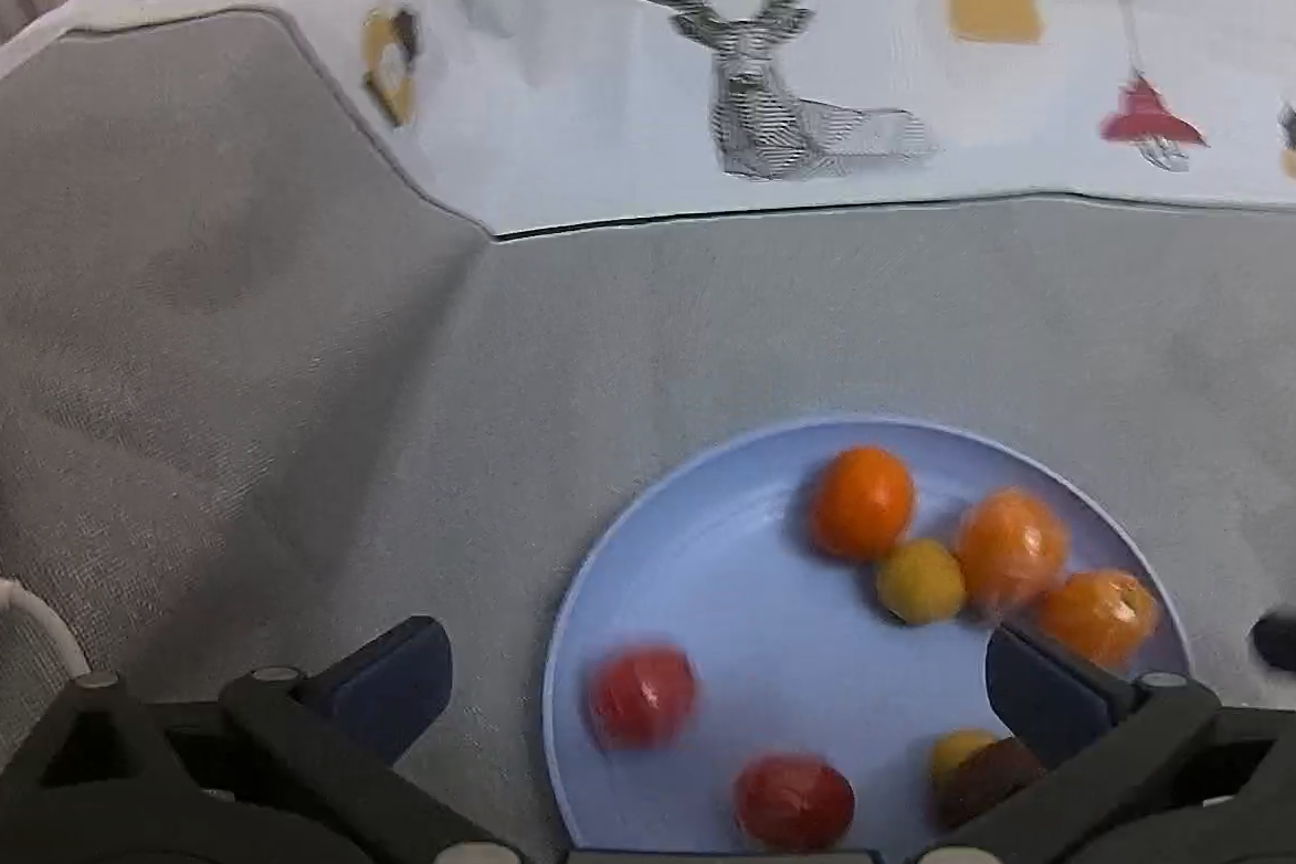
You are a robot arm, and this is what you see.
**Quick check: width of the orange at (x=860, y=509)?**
32 mm.

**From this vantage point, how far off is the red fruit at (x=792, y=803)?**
198 mm.

